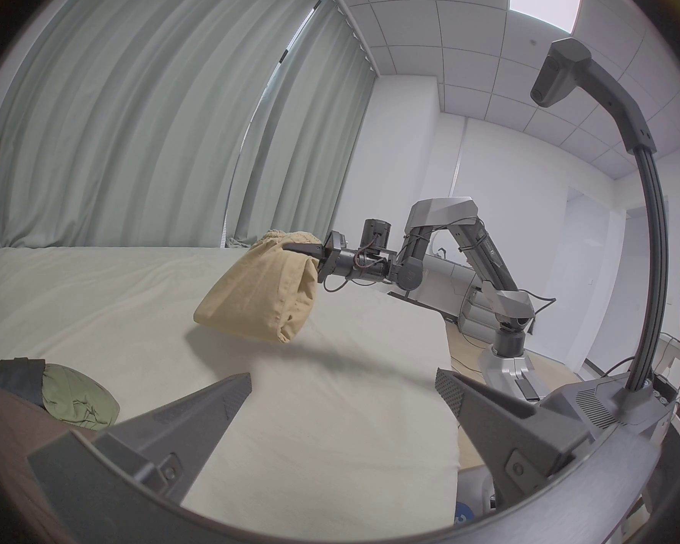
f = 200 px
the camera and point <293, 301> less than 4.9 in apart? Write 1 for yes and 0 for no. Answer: 0
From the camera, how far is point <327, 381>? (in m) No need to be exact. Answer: roughly 0.39 m
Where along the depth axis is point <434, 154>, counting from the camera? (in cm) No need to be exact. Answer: roughly 243 cm
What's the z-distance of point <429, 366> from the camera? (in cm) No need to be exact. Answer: roughly 54 cm
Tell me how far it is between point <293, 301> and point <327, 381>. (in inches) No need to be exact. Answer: roughly 9 in
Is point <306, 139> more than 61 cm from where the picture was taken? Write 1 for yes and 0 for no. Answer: 1
